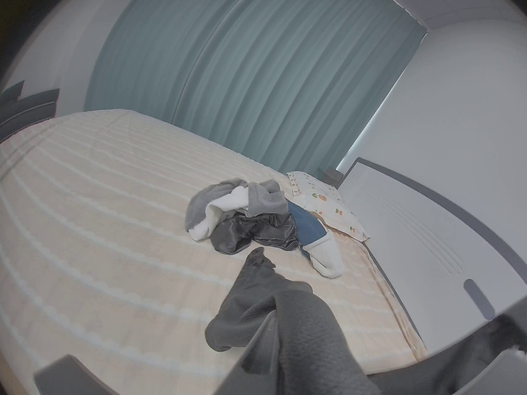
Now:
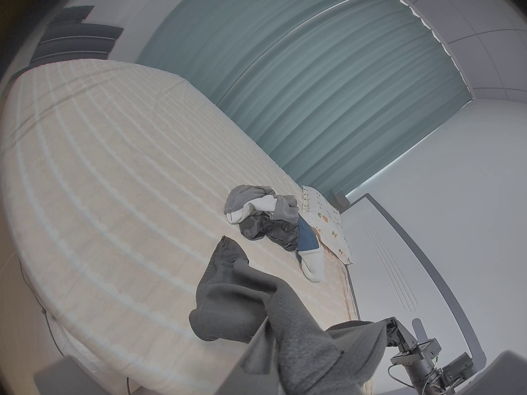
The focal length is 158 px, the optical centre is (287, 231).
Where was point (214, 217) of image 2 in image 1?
[172, 241]
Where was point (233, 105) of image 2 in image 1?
[187, 117]
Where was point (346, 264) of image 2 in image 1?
[364, 241]
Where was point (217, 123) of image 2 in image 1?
[170, 137]
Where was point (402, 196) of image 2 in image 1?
[397, 147]
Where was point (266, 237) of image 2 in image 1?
[254, 243]
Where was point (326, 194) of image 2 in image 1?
[316, 173]
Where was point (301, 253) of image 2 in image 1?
[307, 248]
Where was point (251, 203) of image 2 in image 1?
[213, 205]
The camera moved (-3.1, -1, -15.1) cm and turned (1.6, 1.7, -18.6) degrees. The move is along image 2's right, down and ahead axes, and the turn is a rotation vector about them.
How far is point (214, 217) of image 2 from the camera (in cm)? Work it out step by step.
Same point in image 1: (172, 241)
Lens distortion: too large to triangulate
Depth by eye ~ 42.1 cm
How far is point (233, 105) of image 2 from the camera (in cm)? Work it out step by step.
Same point in image 1: (187, 117)
Lens distortion: too large to triangulate
Depth by eye ~ 131.3 cm
